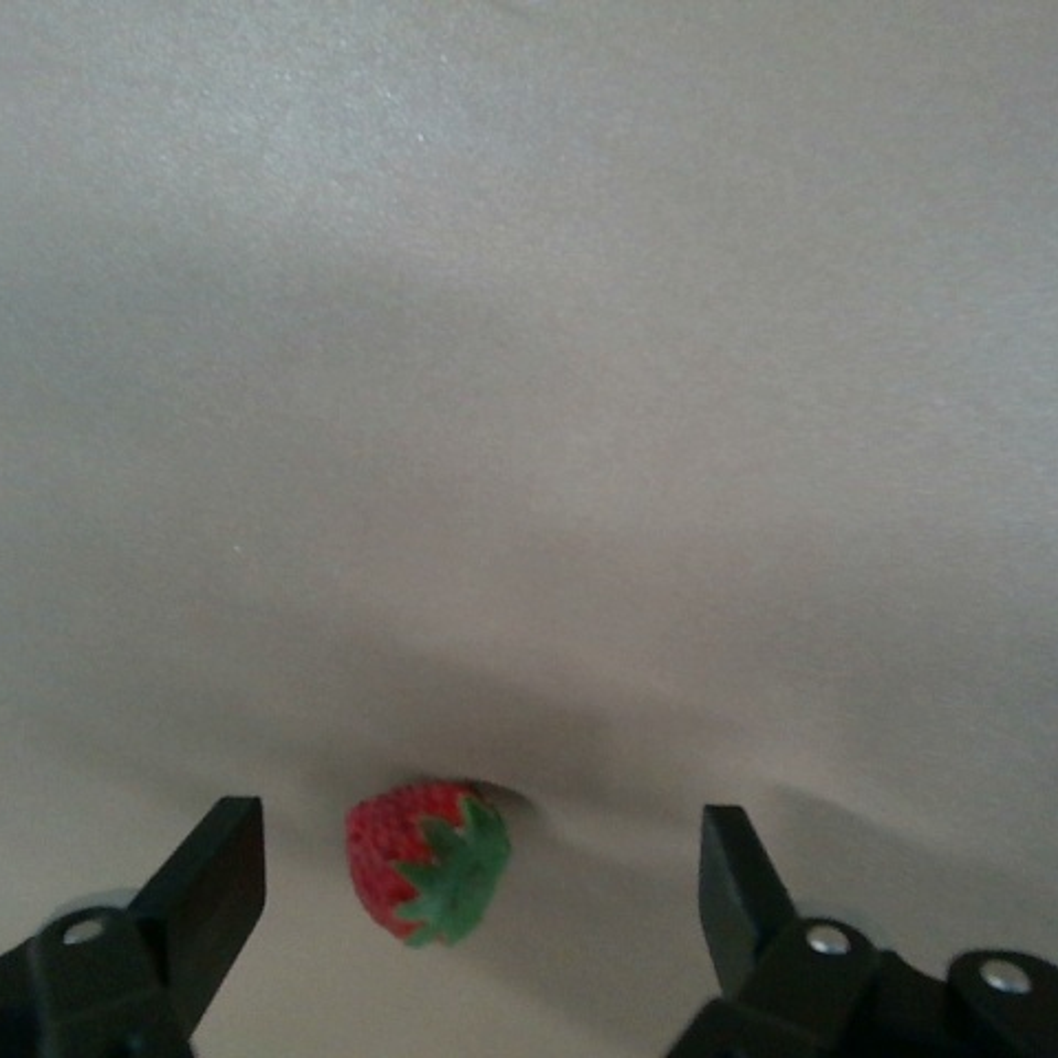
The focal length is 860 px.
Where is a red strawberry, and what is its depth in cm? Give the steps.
Pixel: (428, 843)
Edge pixels: (350, 868), (508, 857)
Span in the image = √((508 - 350)² + (868 - 857)²) = 158 px
Actual span ≈ 3.1 cm
Depth = focal length · actual span / span in the image = 860 · 3.1 / 158 = 16.9 cm
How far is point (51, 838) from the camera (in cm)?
20.6
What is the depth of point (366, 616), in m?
0.180
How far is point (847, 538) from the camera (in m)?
0.159
